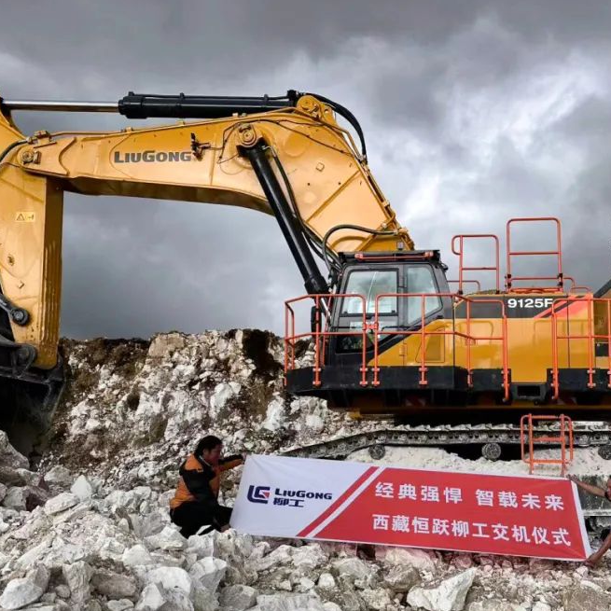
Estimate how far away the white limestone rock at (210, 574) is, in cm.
512.9
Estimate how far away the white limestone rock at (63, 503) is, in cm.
587.5
